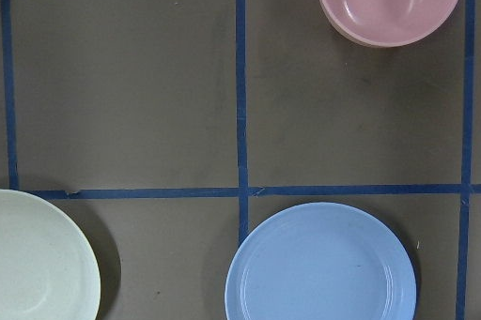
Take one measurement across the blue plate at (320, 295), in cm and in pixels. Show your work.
True span: about 20.0 cm
Opposite edges: (225, 296), (415, 296)
Span in the image = 415 - 225 = 190 px
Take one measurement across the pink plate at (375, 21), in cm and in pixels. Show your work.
True span: about 10.4 cm
Opposite edges: (330, 21), (443, 21)
Span in the image = 443 - 330 = 113 px
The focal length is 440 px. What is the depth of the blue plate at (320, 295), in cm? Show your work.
Distance from the camera = focal length * true span / span in the image = 440 * 20.0 / 190 = 46.3 cm
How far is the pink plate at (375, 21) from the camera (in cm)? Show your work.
Distance from the camera = focal length * true span / span in the image = 440 * 10.4 / 113 = 40.5 cm
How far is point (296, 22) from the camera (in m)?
0.454
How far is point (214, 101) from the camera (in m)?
0.463
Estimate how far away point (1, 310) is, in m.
0.480
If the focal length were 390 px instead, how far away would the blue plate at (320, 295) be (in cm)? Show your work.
Distance from the camera = focal length * true span / span in the image = 390 * 20.0 / 190 = 41.1 cm
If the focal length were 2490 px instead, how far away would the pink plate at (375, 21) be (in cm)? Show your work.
Distance from the camera = focal length * true span / span in the image = 2490 * 10.4 / 113 = 229.2 cm
